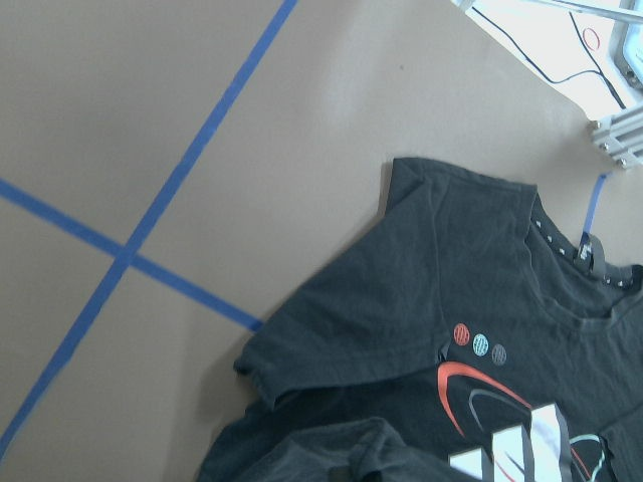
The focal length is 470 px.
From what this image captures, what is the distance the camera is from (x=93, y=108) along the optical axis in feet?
1.10

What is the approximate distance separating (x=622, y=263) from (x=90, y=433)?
1.832 feet

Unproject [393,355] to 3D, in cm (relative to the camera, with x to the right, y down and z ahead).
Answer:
(6.0, 9.5, 39.4)

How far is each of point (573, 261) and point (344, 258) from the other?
0.902 ft

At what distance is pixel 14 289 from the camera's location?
0.966 ft

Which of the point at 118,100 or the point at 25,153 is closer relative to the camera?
the point at 25,153

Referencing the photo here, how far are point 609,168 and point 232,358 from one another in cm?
49.6

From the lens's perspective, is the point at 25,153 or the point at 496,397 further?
the point at 496,397

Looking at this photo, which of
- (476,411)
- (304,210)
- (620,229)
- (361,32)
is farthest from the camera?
(620,229)

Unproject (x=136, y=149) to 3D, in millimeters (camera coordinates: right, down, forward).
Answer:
(-136, -69, 341)

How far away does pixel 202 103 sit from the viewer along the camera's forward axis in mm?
368

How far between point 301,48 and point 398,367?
11.42 inches

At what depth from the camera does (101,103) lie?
33.7cm

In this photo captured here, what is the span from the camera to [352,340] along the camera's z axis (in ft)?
1.25

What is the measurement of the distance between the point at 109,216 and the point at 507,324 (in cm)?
36.4

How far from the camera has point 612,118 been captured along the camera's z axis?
0.53 meters

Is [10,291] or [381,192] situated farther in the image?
[381,192]

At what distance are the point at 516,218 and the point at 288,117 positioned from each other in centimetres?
25.2

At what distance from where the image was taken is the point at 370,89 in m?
0.44

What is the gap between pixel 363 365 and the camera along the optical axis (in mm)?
381

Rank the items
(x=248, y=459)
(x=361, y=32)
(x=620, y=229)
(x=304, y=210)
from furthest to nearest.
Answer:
1. (x=620, y=229)
2. (x=361, y=32)
3. (x=304, y=210)
4. (x=248, y=459)

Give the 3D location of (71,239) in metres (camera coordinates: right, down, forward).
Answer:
(-0.168, -0.003, 0.313)

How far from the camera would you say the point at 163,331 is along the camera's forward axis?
1.068ft
